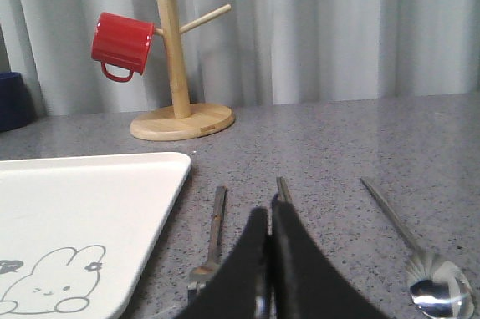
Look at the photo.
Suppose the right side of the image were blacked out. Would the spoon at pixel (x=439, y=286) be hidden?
yes
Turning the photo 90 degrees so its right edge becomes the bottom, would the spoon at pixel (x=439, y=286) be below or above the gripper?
below
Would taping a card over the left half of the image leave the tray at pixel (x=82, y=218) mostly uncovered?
no
